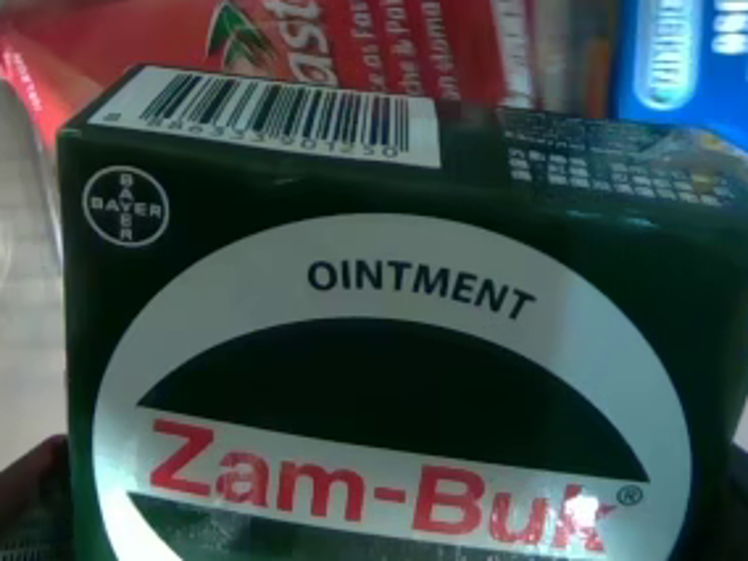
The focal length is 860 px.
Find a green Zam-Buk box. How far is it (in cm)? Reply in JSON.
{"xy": [422, 298], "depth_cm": 7.0}
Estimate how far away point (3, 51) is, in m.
0.127
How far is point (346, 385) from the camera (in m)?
0.073
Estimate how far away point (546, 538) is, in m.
0.077
